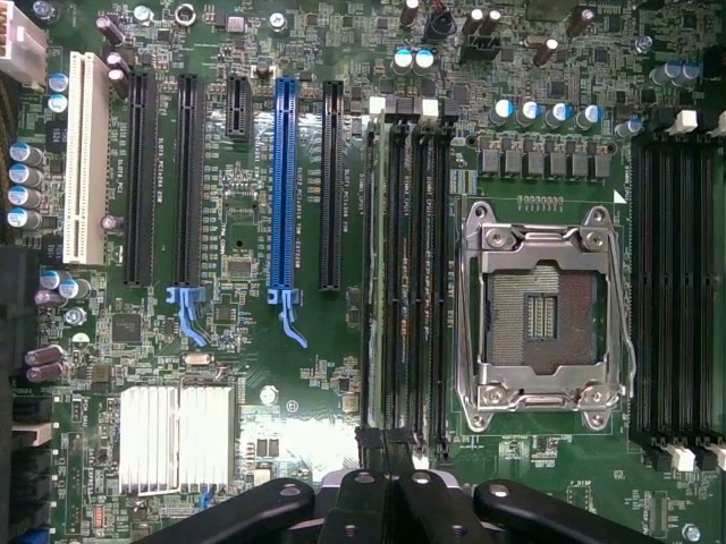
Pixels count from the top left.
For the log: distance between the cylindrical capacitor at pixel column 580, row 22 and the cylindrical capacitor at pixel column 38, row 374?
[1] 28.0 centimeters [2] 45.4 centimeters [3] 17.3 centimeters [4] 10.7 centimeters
1
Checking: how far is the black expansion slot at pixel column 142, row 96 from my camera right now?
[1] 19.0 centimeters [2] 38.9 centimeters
1
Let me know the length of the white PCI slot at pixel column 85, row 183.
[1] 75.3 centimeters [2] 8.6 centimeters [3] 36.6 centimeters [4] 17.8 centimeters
2
